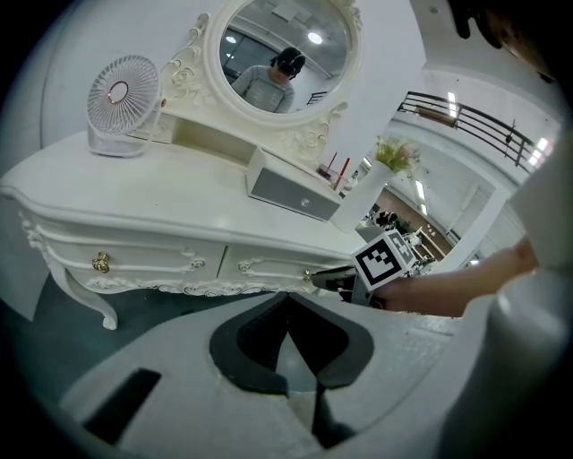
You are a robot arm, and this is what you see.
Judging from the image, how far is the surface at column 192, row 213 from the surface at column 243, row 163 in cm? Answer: 32.4 cm
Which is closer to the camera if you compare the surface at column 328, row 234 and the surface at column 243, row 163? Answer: the surface at column 328, row 234
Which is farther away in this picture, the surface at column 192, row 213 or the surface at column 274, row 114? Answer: the surface at column 274, row 114
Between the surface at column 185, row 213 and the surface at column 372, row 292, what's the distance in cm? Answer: 29.9 cm
